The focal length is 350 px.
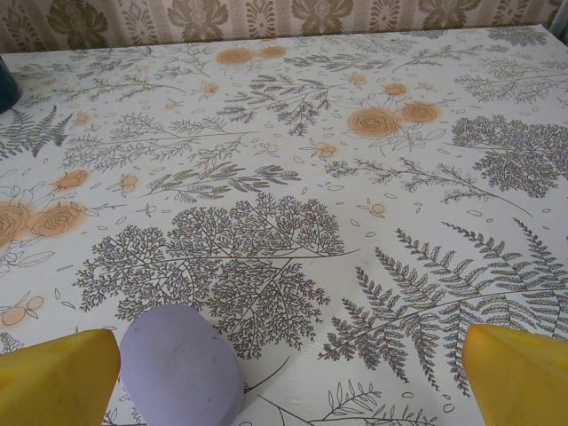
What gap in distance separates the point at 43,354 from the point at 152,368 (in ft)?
0.236

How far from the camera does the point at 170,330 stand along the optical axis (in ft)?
0.491

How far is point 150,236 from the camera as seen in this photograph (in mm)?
216

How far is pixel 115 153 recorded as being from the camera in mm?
273

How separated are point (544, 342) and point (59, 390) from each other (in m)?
0.106

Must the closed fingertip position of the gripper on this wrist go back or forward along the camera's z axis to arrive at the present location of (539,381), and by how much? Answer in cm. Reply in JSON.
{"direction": "back", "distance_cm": 2.6}

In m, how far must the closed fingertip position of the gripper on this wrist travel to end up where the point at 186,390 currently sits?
0.067

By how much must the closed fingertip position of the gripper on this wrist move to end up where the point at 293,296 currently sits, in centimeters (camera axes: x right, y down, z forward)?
(0.2, 0.9, 9.1)

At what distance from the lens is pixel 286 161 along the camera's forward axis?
0.839 ft

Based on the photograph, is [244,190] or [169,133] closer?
[244,190]

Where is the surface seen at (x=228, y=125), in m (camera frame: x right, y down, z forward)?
(-0.048, -0.073, 0.290)

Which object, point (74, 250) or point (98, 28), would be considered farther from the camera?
point (98, 28)

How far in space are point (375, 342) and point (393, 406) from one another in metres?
0.028

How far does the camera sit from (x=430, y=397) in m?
0.149

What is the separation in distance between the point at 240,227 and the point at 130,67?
264 millimetres

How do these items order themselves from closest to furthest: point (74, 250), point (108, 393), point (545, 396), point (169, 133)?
point (545, 396) → point (108, 393) → point (74, 250) → point (169, 133)

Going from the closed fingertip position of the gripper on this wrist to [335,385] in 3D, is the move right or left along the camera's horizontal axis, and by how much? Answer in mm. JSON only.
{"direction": "right", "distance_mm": 21}

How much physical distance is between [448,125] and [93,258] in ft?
0.892

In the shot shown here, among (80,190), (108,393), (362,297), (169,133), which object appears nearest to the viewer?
(108,393)

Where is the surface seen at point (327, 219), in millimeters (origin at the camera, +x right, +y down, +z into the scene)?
(25, 4, 218)

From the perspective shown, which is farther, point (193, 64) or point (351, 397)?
point (193, 64)

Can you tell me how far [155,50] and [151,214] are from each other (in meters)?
0.257

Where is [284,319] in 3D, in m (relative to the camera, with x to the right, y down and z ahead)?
(-0.001, 0.055, 0.176)

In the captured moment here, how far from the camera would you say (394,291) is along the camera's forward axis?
183mm

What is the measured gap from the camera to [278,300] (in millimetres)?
184

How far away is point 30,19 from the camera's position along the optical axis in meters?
0.398

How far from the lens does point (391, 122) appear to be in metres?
0.280
